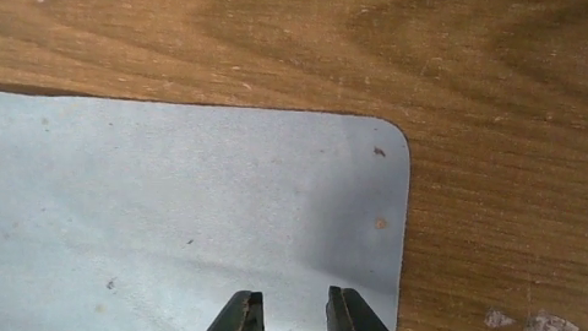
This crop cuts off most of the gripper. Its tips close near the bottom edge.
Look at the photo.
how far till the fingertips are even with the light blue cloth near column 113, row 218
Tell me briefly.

1.4 in in the pointing direction.

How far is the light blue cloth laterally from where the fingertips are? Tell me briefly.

That's 1.9 in left.

